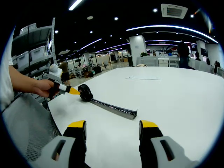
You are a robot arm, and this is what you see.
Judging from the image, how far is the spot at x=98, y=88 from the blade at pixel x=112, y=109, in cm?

29.7

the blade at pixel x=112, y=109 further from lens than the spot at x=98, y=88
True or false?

false

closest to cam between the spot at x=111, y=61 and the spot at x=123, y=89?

spot at x=123, y=89

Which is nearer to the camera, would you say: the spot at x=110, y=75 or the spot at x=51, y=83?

spot at x=51, y=83

